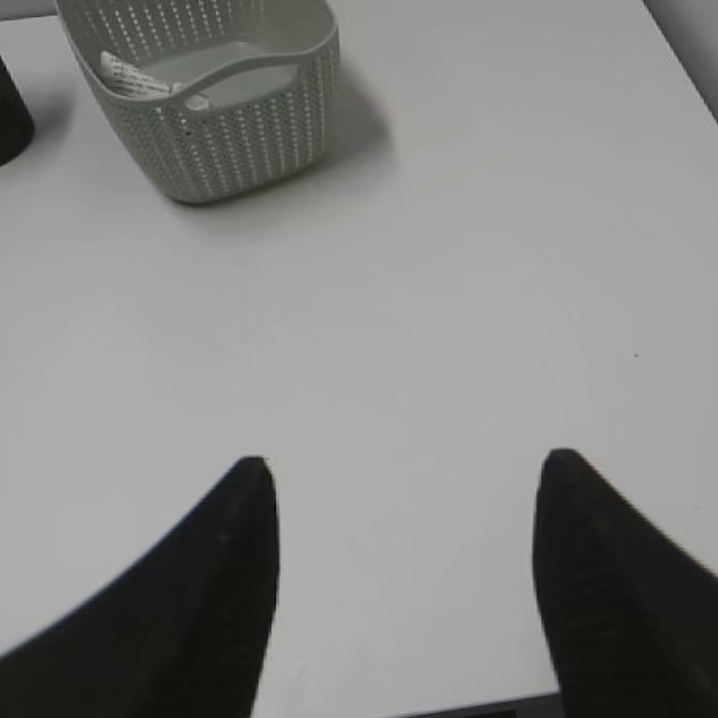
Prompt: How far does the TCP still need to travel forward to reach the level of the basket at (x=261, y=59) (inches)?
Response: approximately 14.5 in

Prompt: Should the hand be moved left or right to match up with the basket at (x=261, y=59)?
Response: left

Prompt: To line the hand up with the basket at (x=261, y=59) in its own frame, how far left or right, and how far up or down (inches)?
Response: left 3.0 in, up 1.6 in

